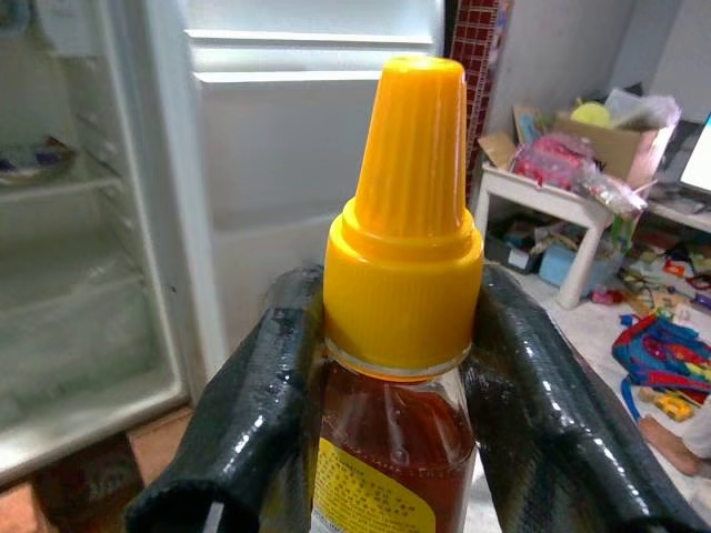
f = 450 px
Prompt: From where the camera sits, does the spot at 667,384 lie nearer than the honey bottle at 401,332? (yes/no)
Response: no

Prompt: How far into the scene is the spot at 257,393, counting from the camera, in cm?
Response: 5.9 cm

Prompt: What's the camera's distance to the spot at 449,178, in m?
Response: 0.067 m

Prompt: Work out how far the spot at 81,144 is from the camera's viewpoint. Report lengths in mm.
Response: 769 mm

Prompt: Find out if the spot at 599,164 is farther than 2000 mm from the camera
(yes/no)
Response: no

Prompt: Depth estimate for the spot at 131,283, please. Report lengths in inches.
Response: 29.3 in

